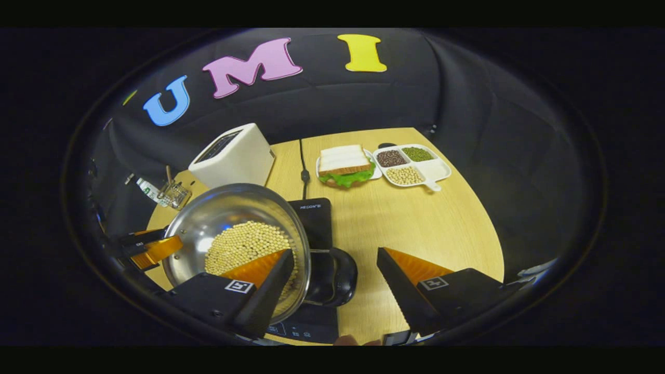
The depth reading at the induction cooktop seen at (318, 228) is 215 millimetres.
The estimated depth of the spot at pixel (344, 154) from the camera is 308 millimetres.
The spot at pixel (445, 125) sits 500 millimetres from the camera.
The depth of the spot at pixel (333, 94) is 442 millimetres.
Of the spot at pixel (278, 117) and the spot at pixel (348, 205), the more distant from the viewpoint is the spot at pixel (278, 117).
